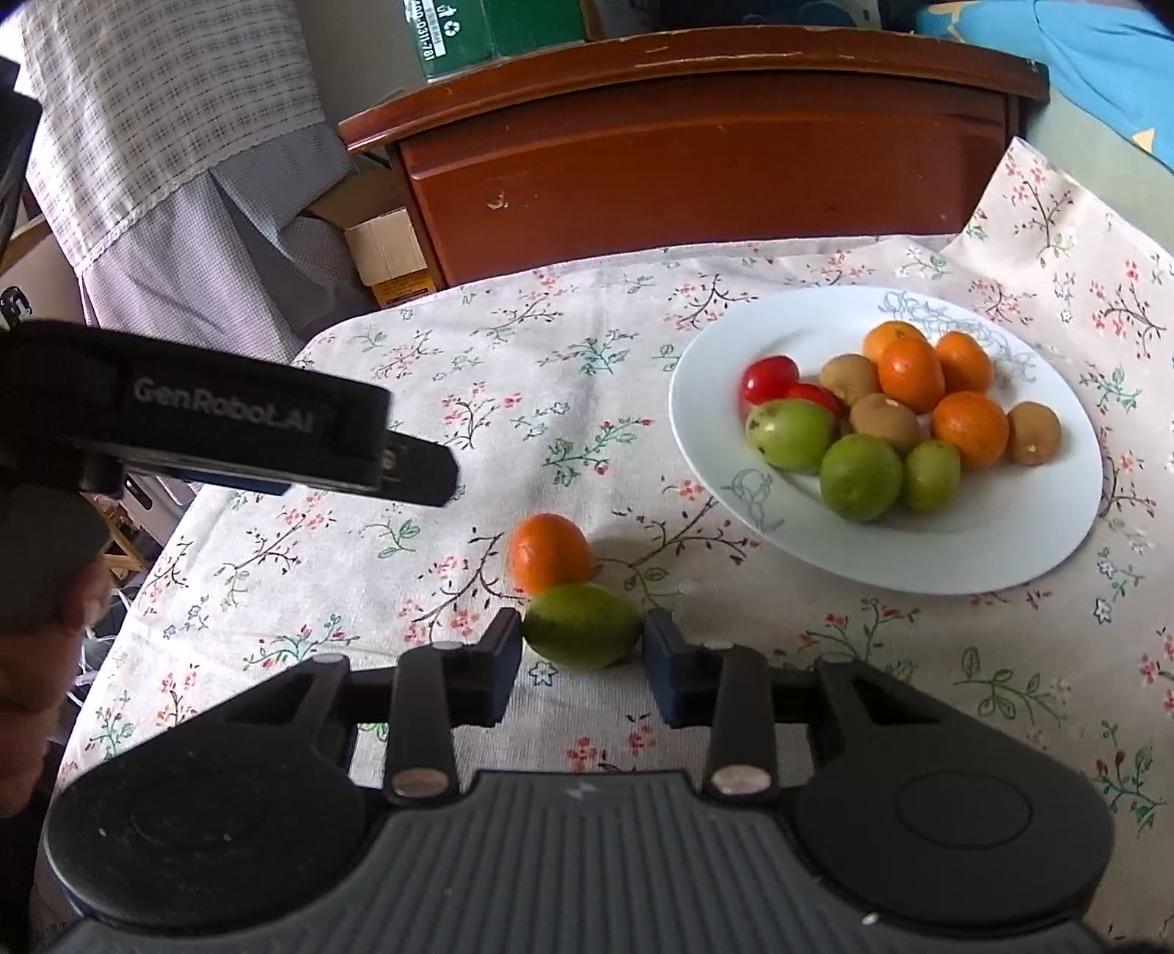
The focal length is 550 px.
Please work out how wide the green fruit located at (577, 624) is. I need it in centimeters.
2.9 cm
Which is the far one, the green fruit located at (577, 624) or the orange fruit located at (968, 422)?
the orange fruit
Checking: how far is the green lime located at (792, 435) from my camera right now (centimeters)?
18.8 cm
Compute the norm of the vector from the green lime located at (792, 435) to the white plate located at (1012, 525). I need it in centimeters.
9.4 cm
